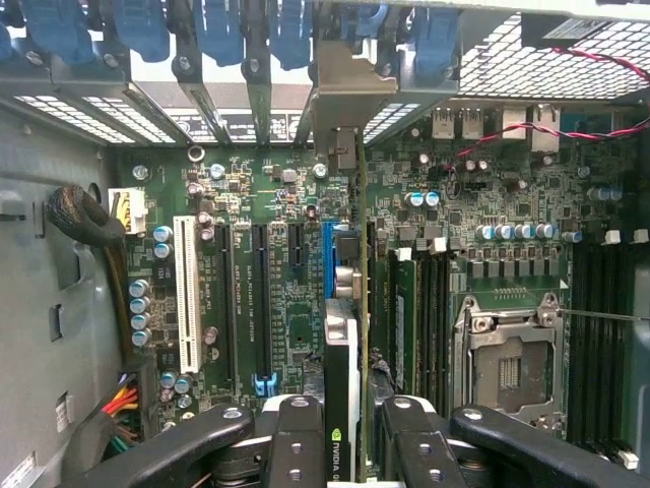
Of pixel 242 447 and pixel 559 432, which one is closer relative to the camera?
pixel 242 447

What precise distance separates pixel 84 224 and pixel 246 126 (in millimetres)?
80

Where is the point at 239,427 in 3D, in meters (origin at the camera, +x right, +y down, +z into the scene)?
(-0.019, 0.040, 0.090)

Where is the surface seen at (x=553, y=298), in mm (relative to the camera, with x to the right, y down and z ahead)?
(149, 32, 259)

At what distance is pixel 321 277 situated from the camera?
0.238 m

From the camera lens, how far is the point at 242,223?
0.754 ft

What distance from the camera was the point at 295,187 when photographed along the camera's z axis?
0.232 metres

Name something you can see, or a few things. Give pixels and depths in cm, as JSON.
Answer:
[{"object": "motherboard", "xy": [274, 193], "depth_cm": 23.1}, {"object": "gpu", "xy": [341, 366], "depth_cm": 12.8}]

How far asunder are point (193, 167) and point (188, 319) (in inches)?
3.33

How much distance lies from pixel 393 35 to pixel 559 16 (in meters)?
0.045

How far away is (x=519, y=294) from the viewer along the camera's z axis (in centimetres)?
25.5

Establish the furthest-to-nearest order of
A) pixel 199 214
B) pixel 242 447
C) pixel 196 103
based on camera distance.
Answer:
pixel 199 214, pixel 196 103, pixel 242 447

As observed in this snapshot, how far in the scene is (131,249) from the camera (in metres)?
0.222

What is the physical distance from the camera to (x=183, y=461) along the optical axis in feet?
0.263

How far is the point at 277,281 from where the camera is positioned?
0.235m

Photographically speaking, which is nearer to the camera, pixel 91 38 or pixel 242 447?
pixel 242 447

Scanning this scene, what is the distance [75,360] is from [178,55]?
0.143 m

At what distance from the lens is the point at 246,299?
0.764 feet
